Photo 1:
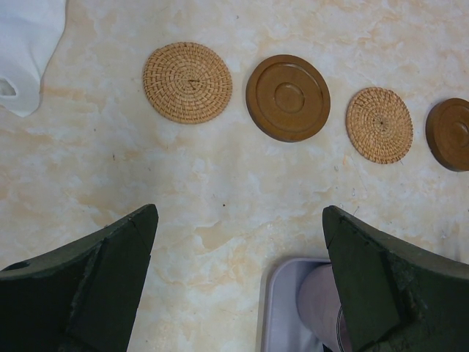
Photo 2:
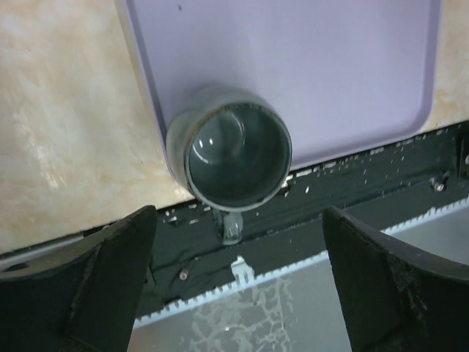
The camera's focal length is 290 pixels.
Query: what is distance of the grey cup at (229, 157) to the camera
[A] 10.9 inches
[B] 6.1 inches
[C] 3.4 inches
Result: A
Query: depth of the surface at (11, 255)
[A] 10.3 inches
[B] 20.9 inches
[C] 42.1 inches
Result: A
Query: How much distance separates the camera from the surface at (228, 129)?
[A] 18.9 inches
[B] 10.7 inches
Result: B
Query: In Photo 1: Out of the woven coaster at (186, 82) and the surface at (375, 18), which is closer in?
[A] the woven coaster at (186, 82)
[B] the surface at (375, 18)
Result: A
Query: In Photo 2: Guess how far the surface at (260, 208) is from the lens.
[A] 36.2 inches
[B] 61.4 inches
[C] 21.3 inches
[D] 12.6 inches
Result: D
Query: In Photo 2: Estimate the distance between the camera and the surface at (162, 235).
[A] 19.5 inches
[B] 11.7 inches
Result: B
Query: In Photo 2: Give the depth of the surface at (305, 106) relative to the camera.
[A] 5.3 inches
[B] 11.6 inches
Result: B
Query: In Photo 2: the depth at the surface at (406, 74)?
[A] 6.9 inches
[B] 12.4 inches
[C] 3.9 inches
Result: B
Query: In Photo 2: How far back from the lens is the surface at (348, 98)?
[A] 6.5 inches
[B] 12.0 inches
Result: B
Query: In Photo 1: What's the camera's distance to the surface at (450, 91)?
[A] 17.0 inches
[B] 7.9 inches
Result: A
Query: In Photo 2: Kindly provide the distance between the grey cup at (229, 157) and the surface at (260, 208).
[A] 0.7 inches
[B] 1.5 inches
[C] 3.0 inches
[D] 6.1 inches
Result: C
